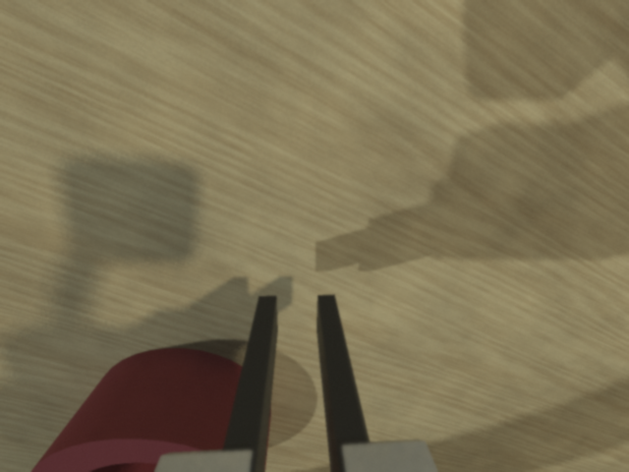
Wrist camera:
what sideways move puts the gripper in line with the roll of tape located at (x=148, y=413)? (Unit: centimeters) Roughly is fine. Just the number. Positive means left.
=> 7
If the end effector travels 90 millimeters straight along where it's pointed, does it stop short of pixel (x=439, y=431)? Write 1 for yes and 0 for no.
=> 0
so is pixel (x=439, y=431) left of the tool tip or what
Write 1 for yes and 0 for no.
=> 0
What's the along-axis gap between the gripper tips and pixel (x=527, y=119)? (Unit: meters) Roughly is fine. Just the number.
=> 0.03
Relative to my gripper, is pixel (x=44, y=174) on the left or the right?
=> left
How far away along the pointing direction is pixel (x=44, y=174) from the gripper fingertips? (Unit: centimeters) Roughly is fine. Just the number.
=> 3
